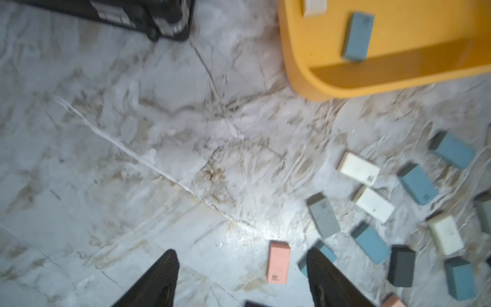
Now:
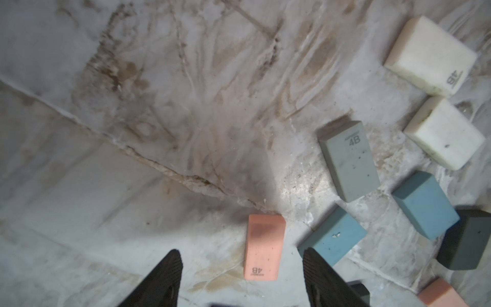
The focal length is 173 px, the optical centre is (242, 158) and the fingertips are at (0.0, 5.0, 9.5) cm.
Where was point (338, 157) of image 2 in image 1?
[316, 214]
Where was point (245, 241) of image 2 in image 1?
[268, 259]
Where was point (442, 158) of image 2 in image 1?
[373, 216]
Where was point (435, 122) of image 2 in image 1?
[365, 198]
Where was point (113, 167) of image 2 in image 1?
[203, 214]
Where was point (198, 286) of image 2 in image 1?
[239, 287]
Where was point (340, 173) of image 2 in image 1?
[318, 222]
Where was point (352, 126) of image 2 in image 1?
[322, 199]
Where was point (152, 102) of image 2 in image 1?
[226, 185]
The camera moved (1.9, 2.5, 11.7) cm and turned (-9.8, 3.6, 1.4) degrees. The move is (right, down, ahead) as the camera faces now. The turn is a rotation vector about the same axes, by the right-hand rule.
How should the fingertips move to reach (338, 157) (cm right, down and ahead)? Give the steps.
Match in image 1: (316, 214)
Lens distortion: small
Corrected for the turn = (316, 214) rotated by (9.8, -3.6, -1.4) degrees = (302, 180)
Shift in x = 302 - 338 = -36 px
Pixels from centre = 302 - 242 = 60 px
Depth = (focal length * move right - pixels from centre * move ahead) / shift = (173 * 1.9 - 60 * 11.7) / (-36) = (328.7 - 702) / (-36) = -373.3 / (-36) = 10.4 cm
Right of the camera = (x - centre x) * depth / focal length = (338 - 242) * 10.4 / 173 = 5.8 cm
Down from the camera = (y - centre y) * depth / focal length = (157 - 158) * 10.4 / 173 = -0.1 cm
Offset = (right, down, depth) - fingertips = (5.8, -0.1, 10.4) - (0.0, 5.0, 9.5) = (5.8, -5.1, 0.9) cm
Would the fingertips close on that exact spot? no
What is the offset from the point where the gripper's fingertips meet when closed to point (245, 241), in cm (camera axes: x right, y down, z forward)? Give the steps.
Match in image 1: (268, 259)
Lens distortion: small, but non-square pixels can throw off triangulation
Depth by eye ~ 12.8 cm
Right of the camera ~ 0.2 cm
Down from the camera ~ 5.7 cm
Offset = (right, down, depth) - fingertips = (0.2, 5.7, 12.8) - (0.0, 5.0, 9.5) = (0.2, 0.7, 3.3) cm
Would the fingertips close on that exact spot? no
